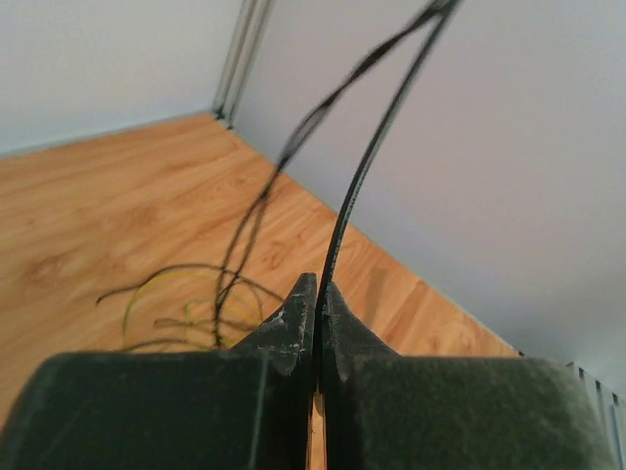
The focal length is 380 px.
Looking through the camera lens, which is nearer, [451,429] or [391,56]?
[451,429]

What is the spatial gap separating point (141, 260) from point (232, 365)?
15.63 inches

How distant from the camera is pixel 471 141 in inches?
20.93

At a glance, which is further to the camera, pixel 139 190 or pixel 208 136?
pixel 208 136

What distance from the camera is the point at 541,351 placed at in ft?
1.980

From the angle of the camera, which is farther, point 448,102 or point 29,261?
point 448,102

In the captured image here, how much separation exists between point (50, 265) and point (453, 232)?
521mm

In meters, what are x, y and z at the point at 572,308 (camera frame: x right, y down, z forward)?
(0.374, 0.104, 0.557)

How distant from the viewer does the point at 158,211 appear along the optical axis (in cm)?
44.6

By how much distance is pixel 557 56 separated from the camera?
0.450 metres

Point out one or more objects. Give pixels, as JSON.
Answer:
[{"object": "zip tie", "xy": [368, 166]}]

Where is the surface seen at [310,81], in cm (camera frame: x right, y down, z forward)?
(-1.4, -25.1, 61.1)

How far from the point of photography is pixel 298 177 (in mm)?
692

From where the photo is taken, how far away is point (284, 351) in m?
0.079

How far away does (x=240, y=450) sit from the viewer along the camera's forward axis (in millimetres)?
30

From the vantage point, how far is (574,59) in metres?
0.443

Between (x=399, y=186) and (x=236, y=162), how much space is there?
0.258 metres

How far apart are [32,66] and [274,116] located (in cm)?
35.5
